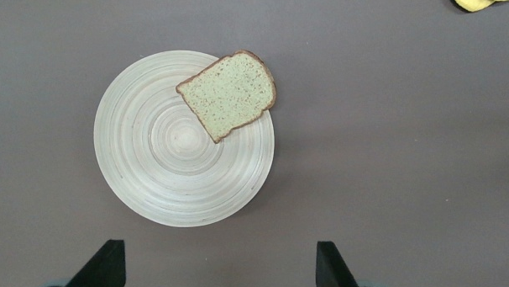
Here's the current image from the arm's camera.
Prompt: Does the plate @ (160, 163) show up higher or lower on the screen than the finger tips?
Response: higher

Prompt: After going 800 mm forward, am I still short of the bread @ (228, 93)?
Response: no

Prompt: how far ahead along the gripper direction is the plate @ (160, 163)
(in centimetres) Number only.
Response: 40.7

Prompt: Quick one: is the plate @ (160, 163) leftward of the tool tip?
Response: yes

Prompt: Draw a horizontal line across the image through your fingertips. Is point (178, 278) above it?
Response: no

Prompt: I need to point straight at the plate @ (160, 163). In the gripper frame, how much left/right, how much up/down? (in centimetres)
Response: 13.6 left, then 4.2 down

